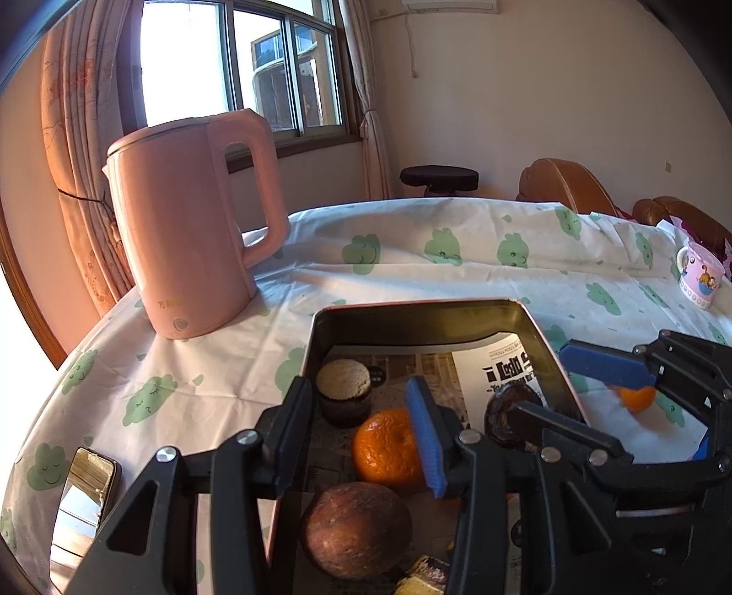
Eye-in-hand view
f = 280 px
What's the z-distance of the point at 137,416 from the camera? 17.3 cm from the camera.
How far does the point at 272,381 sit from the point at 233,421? My estimate is 4.4 cm.
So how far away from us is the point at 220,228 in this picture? About 24.2 cm.
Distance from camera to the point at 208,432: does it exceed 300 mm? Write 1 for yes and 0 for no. 0
